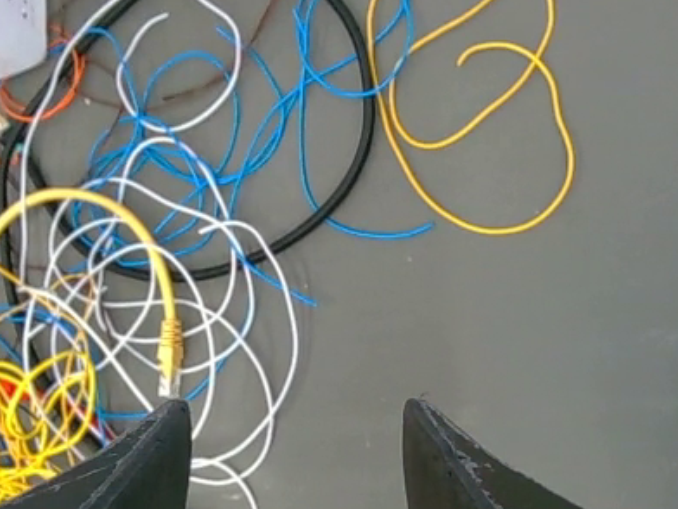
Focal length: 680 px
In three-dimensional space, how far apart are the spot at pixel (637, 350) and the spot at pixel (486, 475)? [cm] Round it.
The Euclidean distance from the spot at pixel (637, 350) to the spot at pixel (486, 475) measures 24 cm.

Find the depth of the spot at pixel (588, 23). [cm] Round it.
From where the picture was taken, the spot at pixel (588, 23) is about 34 cm away.

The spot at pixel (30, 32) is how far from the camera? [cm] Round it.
The spot at pixel (30, 32) sits 43 cm from the camera.

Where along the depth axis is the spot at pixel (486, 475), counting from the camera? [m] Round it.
The depth of the spot at pixel (486, 475) is 0.10 m.

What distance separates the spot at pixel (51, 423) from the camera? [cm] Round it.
The camera sees the spot at pixel (51, 423) at a depth of 38 cm.

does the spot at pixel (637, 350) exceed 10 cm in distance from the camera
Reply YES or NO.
YES

